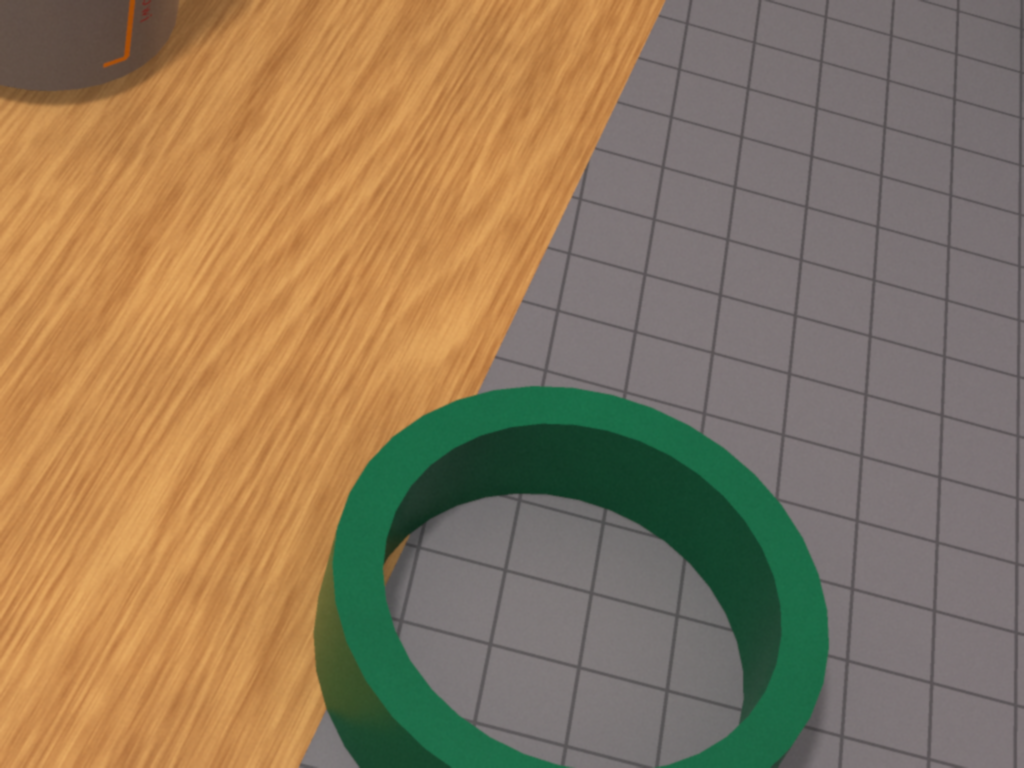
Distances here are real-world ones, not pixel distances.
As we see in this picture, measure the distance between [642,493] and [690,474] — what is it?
1.5 cm

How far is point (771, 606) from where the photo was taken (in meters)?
0.407

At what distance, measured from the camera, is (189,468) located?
422 millimetres

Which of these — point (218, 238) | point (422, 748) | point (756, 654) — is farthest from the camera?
point (218, 238)

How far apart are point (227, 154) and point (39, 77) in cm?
4.4

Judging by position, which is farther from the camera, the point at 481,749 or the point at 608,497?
the point at 608,497

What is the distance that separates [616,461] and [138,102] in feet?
0.468

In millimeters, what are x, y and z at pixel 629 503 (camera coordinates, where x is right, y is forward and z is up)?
(24, 434, -24)

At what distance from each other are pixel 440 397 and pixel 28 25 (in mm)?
118

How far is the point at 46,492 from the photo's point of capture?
0.411 m

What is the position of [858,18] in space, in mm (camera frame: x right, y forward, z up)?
(90, 556, 95)

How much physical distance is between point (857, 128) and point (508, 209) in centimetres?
10.0

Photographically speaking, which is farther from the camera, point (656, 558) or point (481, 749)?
point (656, 558)

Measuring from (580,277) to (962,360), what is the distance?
0.090 m

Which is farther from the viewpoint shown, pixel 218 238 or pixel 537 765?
pixel 218 238

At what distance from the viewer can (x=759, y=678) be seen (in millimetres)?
406

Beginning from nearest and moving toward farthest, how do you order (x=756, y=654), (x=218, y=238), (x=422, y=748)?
(x=422, y=748) → (x=756, y=654) → (x=218, y=238)

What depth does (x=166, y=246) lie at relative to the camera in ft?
1.496

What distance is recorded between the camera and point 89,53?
464 mm

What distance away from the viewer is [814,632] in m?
0.400

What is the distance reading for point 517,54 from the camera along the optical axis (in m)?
0.518

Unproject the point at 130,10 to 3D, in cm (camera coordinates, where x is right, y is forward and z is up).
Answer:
(-8.3, 46.1, 8.1)

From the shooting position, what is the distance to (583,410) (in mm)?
421
